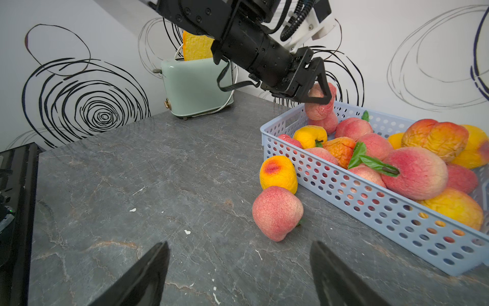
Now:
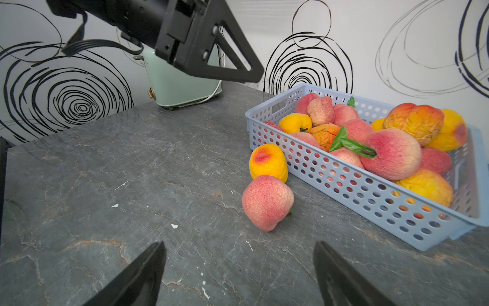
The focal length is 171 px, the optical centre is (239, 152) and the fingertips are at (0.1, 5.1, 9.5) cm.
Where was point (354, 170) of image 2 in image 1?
[375, 188]
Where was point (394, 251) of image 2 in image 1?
[406, 268]
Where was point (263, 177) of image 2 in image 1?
[273, 188]
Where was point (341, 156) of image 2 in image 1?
[362, 174]
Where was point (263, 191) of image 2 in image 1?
[273, 202]
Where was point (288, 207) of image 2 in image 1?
[297, 218]
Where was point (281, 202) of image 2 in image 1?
[291, 213]
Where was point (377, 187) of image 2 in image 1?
[402, 207]
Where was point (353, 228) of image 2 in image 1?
[364, 243]
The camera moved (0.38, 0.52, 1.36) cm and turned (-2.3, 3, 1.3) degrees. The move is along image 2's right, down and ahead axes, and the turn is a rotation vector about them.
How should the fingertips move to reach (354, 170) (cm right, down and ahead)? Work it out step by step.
Same point in image 1: (375, 188)
Lens distortion: small
Without the rotation = (375, 188) rotated by (2.3, -3, -1.3) degrees = (361, 177)
Parallax in x = 361 - 354 = 7 px, too small to triangulate
Depth ≈ 24.1 cm
Right of the camera = (x - centre x) × depth / focal length = (354 - 239) × 24.1 / 171 = 16.2 cm
Down from the camera = (y - centre y) × depth / focal length = (170 - 152) × 24.1 / 171 = 2.5 cm
Offset = (right, down, depth) - fingertips = (16.2, 2.5, 24.1) - (0.1, 5.1, 9.5) = (16.1, -2.6, 14.6) cm
If I closed now, would that point be between the fingertips? no
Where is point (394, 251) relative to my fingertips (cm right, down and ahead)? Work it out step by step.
Same point in image 1: (406, 268)
Lens distortion: small
Without the rotation = (406, 268) rotated by (2.3, -3, -1.3) degrees = (388, 250)
Parallax in x = 388 - 394 = -6 px, too small to triangulate
Depth ≈ 23.1 cm
Right of the camera ≈ 21.0 cm
Down from the camera ≈ 12.5 cm
Offset = (right, down, depth) - fingertips = (21.0, 12.5, 23.1) - (0.1, 5.1, 9.5) = (20.9, 7.4, 13.6) cm
If I closed now, would that point be between the fingertips? no
